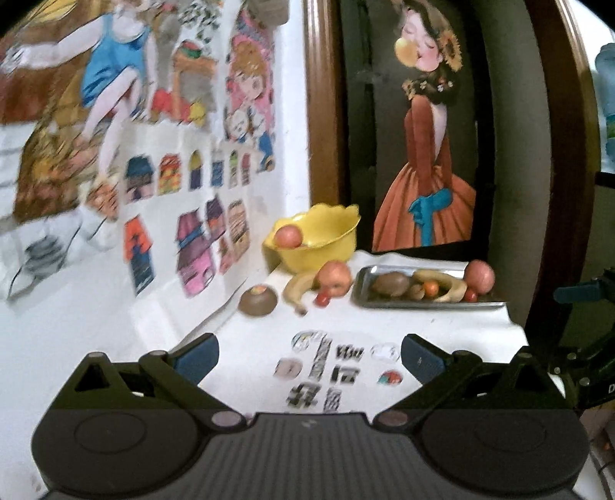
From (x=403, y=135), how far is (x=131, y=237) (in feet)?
3.29

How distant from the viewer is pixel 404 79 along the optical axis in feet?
2.91

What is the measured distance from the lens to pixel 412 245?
1.13 metres

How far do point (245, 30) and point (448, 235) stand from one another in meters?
1.13

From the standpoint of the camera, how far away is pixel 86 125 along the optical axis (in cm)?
17.1

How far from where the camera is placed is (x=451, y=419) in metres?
0.06

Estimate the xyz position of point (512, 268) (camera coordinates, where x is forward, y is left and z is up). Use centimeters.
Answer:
(129.9, -112.7, -0.6)

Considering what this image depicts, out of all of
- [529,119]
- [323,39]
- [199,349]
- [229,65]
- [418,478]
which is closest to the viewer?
[418,478]

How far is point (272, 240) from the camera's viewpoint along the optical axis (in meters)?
0.64

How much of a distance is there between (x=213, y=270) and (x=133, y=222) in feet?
0.54

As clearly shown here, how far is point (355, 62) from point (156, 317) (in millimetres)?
1002

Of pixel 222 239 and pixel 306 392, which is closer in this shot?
pixel 306 392

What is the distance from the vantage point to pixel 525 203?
1.14 m

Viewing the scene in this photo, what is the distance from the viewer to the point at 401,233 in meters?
1.09

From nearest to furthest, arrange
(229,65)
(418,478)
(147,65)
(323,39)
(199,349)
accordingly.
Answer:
(418,478)
(199,349)
(147,65)
(229,65)
(323,39)

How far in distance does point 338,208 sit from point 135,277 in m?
0.52

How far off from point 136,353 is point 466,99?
1470 mm

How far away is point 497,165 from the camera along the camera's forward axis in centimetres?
138.4

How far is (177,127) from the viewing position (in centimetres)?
30.1

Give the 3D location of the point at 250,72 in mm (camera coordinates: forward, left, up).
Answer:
(471, 121, 395)

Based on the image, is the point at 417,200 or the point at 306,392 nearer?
the point at 306,392

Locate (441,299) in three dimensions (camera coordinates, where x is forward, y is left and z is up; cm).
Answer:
(46.2, -23.1, -5.7)
